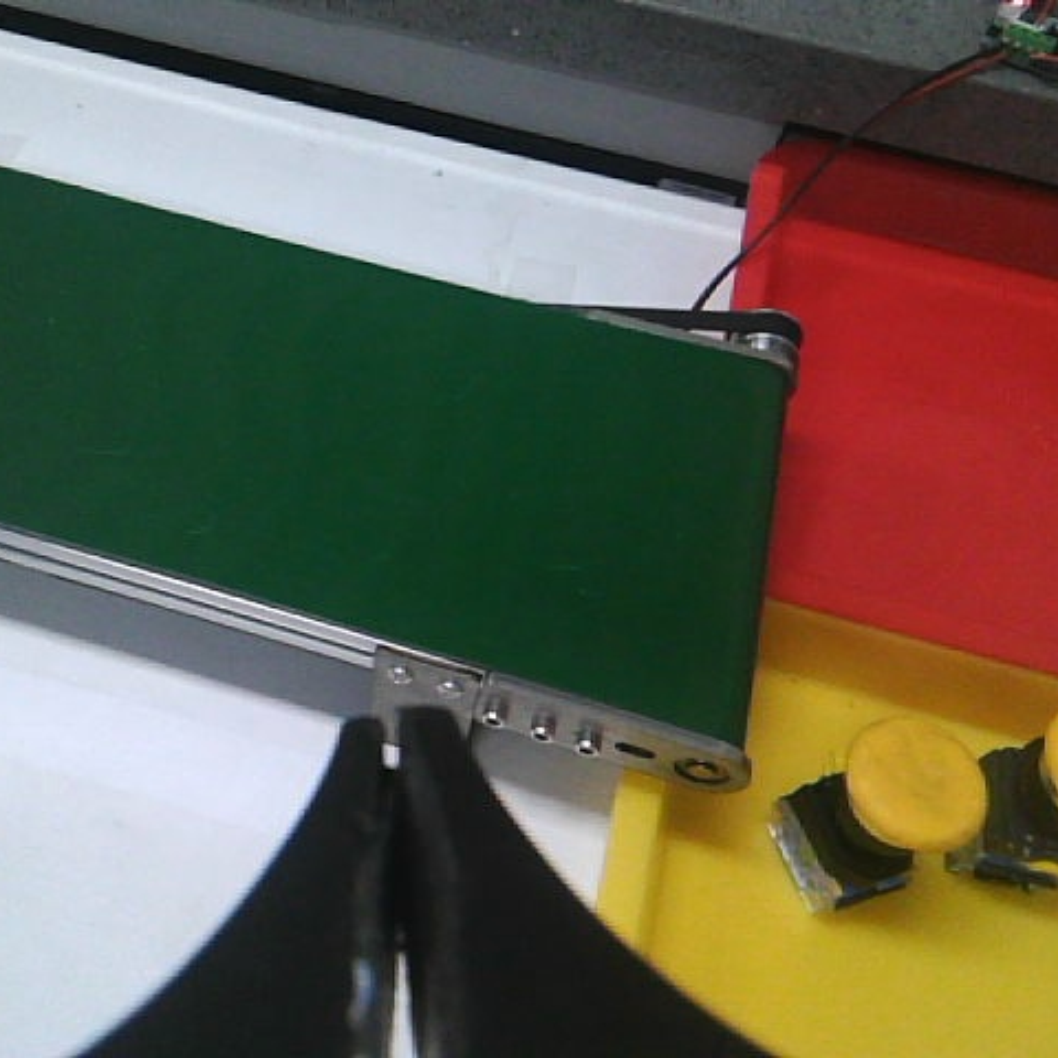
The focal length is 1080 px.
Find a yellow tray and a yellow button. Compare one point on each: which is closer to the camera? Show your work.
Yellow tray: at (955, 964), depth ≈ 34.8 cm
Yellow button: at (915, 783), depth ≈ 30.3 cm
Depths: 30.3 < 34.8
Closer to the camera: yellow button
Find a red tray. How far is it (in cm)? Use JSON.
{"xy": [940, 463], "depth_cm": 45.5}
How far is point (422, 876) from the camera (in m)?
0.085
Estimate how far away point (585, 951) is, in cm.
7.0
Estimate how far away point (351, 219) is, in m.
0.520
